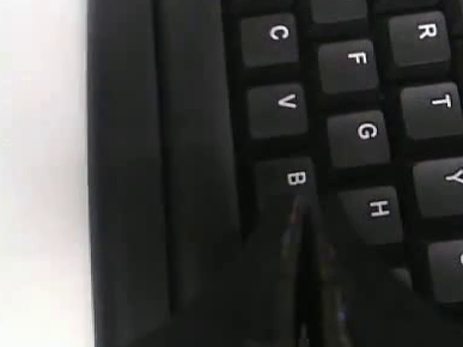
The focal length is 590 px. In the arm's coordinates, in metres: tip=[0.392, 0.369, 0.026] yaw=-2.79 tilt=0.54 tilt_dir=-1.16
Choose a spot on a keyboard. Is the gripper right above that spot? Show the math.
Keyboard: pixel (393, 26)
Going straight down, the gripper lands at: (306, 261)
Offset right in the image ≈ 0.022 m
Offset up in the image ≈ 0.059 m
Image right, in the arm's axes = (cos(yaw), sin(yaw)) = (cos(-2.79), sin(-2.79)) = (-0.939, -0.344)
Image up, in the arm's axes = (-sin(yaw), cos(yaw)) = (0.344, -0.939)
Move = offset right · image right + offset up · image up = 0.022 · (-0.939, -0.344) + 0.059 · (0.344, -0.939) = (0.000, -0.063) m
Goal = tip + move = (0.392, 0.369) + (0.000, -0.063) = (0.392, 0.306) m
Length of the move = √(0.000² + (-0.063)²) = 0.063 m
Lined up (within 0.02 m)? 0.063 ≥ 0.02, so no
